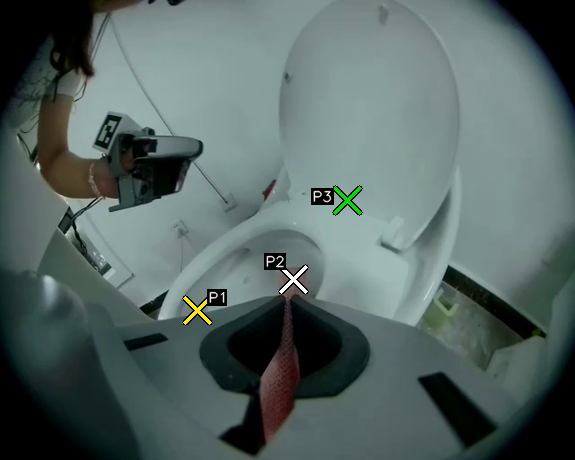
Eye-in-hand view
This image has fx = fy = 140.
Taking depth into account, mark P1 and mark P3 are 41 cm apart.
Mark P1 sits 26 cm from the camera.
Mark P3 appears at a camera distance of 24 cm.
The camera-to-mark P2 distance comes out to 12 cm.
